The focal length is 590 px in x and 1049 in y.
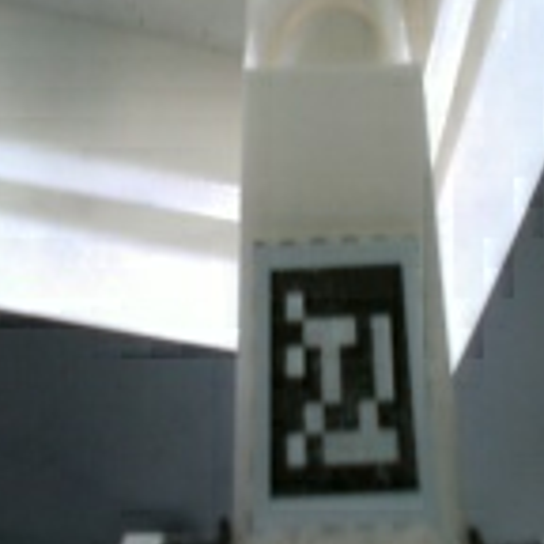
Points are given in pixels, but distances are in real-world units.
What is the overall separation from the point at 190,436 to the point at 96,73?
11.0 cm

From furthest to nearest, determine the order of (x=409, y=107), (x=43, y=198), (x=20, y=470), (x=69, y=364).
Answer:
1. (x=20, y=470)
2. (x=69, y=364)
3. (x=43, y=198)
4. (x=409, y=107)

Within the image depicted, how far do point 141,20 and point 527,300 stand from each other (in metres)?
0.132

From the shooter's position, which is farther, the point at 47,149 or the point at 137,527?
the point at 137,527

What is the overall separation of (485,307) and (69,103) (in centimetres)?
13.4

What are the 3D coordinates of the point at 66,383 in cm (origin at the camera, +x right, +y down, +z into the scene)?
(-7.2, 2.2, 21.5)

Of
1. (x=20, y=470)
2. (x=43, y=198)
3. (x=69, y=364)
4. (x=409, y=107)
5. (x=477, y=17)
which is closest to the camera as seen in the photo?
(x=409, y=107)

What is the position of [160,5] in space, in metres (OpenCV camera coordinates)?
(-0.026, -0.035, 0.142)

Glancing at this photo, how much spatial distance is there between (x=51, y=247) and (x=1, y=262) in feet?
0.040

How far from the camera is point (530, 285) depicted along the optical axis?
0.626ft

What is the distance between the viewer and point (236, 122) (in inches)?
5.58

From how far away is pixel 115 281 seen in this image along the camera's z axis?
0.146 m

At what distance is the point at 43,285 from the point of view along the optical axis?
0.146m

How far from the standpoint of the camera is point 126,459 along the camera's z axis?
9.33 inches

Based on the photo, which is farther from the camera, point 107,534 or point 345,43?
point 107,534

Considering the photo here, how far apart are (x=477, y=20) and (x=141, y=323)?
89 millimetres

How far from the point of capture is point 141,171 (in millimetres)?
132

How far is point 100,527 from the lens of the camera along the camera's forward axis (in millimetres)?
261

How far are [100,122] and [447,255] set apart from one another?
0.082 m

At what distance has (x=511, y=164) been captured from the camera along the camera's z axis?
0.128 m

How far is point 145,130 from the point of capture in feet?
0.444

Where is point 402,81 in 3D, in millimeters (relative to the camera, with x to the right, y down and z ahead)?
(18, -15, 81)

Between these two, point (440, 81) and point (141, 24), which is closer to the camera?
point (440, 81)
